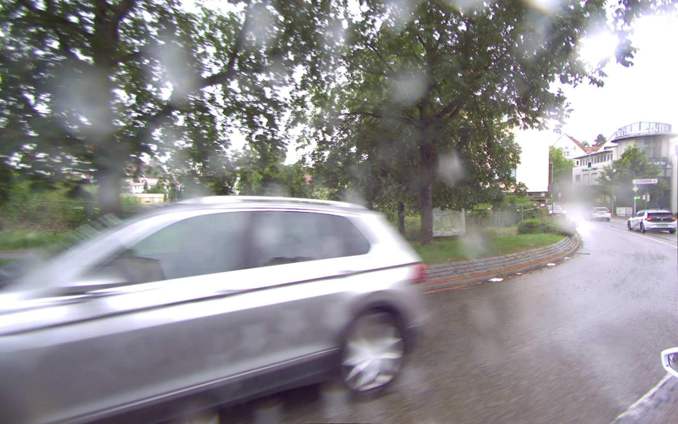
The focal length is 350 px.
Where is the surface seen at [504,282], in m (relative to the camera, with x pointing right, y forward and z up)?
(3.91, 8.37, -1.57)

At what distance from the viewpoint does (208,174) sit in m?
12.2

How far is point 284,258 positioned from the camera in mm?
2945

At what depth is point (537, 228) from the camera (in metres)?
19.5

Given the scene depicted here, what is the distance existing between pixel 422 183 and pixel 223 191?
6812mm

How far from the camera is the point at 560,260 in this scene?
40.3 ft

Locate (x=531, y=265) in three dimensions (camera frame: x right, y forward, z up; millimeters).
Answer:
(5940, 10875, -1540)

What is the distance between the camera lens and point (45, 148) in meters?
4.96

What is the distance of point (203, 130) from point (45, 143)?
27.5ft

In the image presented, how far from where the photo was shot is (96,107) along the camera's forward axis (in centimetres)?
710

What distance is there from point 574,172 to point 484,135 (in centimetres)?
8085

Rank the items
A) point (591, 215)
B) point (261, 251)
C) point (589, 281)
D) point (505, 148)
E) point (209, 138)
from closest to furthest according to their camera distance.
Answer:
1. point (261, 251)
2. point (589, 281)
3. point (209, 138)
4. point (505, 148)
5. point (591, 215)

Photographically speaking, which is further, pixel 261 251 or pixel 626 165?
pixel 626 165

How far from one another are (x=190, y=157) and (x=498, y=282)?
32.2 ft

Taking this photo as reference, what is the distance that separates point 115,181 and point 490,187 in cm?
1220

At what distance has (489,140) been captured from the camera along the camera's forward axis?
43.8 feet

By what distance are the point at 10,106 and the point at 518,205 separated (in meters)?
31.3

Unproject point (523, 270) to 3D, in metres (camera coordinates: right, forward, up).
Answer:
(5.22, 9.99, -1.55)

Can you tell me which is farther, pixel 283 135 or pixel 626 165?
pixel 626 165

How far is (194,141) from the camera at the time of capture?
36.1 feet

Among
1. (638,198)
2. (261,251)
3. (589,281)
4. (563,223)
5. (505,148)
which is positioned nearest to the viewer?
(261,251)

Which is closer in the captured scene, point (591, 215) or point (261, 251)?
point (261, 251)

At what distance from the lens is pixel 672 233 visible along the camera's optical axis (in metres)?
20.6
